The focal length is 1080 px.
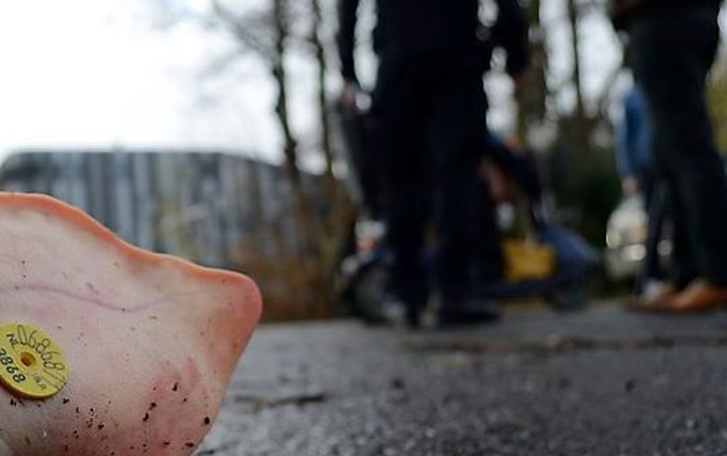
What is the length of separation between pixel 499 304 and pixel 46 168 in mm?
8140

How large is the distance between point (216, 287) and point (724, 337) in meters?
2.67

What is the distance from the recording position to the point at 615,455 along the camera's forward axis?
1604mm

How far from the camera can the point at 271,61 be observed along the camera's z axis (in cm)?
1660

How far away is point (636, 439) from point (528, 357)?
1.59m

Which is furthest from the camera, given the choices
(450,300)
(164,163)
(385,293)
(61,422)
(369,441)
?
(164,163)

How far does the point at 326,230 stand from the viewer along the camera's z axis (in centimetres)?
1487

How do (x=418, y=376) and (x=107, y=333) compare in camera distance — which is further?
(x=418, y=376)

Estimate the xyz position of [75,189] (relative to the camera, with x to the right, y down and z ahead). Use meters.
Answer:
(-0.83, -0.11, 3.05)

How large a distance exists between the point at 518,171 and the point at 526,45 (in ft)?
11.4

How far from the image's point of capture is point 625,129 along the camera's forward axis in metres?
8.11

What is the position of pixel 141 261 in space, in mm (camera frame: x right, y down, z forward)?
(-209, 32, 1005)

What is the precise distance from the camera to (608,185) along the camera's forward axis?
611 inches

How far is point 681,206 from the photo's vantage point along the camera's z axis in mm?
5388

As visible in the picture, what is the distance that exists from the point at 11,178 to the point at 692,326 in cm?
303

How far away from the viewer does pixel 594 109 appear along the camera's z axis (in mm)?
18128

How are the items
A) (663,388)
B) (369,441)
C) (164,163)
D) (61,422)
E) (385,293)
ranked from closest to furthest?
(61,422) → (369,441) → (663,388) → (385,293) → (164,163)

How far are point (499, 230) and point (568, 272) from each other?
611 millimetres

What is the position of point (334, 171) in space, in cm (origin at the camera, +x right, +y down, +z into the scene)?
(-47, -89, 1702)

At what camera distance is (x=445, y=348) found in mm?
3805

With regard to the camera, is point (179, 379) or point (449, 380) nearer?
point (179, 379)

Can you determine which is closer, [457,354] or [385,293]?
[457,354]

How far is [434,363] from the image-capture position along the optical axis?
10.9 ft
